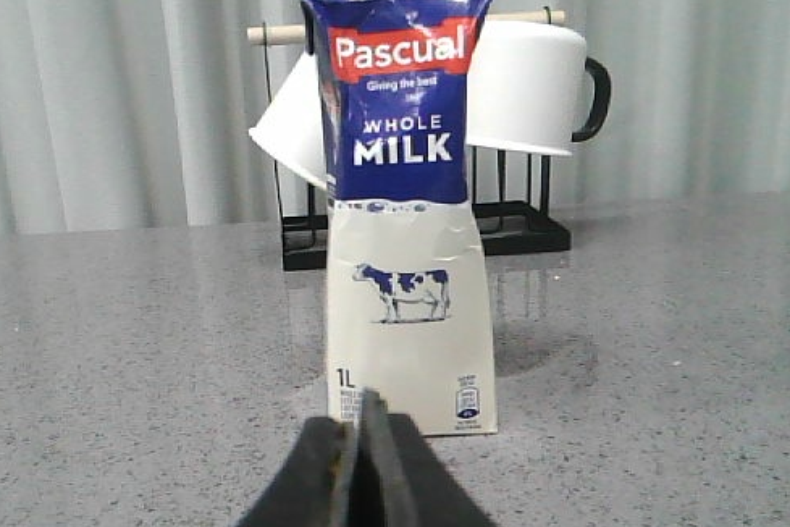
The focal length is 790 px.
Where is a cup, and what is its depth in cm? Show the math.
Location: (527, 68)
Endpoints: (531, 153), (546, 24)
Size in pixels = sqrt((546 - 531)^2 + (153 - 24)^2) = 130 px
Physical size: about 8.7 cm
Depth = focal length * physical size / size in pixels = 790 * 8.7 / 130 = 52.9 cm
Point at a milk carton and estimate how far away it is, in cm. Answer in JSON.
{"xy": [395, 16], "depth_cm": 29.3}
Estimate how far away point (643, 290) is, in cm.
52.3
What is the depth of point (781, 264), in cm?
55.9
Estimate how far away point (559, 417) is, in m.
0.361
